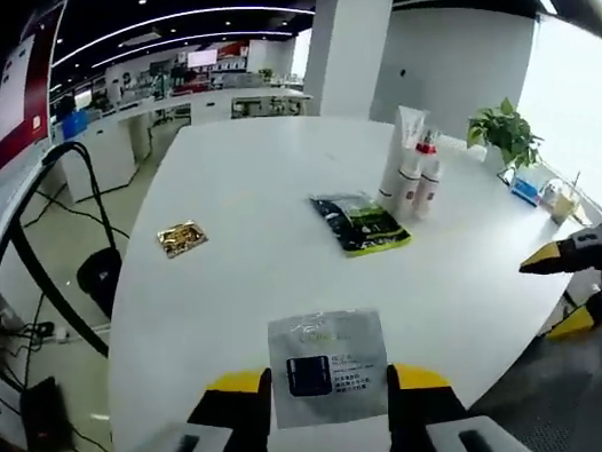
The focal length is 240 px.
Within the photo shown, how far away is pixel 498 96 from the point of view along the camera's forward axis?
1587 mm

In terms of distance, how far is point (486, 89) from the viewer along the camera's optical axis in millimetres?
1676

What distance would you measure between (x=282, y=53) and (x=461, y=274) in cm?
553.4

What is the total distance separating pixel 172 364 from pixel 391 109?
3528 millimetres

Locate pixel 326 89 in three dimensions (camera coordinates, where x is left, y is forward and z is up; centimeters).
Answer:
(-23.8, 230.8, 148.0)

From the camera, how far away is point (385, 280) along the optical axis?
0.867 ft

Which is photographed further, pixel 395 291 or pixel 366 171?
pixel 366 171

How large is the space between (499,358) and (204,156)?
0.687 meters

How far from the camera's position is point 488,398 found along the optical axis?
0.450 ft

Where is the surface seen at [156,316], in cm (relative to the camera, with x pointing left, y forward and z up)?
(14.9, 20.0, -8.4)

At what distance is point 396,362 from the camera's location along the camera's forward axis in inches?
7.13

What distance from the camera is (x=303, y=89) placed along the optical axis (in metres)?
2.641

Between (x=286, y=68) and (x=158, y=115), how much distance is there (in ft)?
9.077

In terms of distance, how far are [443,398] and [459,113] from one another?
116.54 inches

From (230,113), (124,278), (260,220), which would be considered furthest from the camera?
(230,113)

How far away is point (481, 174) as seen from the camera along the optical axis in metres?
0.752

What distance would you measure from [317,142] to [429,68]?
8.969 ft

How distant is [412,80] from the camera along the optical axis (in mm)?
2483

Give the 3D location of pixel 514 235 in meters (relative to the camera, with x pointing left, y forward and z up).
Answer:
(-0.491, 0.400, -0.002)

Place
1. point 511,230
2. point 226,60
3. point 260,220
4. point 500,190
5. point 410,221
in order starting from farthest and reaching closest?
point 226,60, point 500,190, point 511,230, point 410,221, point 260,220

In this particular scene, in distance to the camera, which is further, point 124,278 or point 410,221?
point 410,221

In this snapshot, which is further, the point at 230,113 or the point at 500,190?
the point at 230,113

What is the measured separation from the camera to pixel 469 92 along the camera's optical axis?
1.865 metres
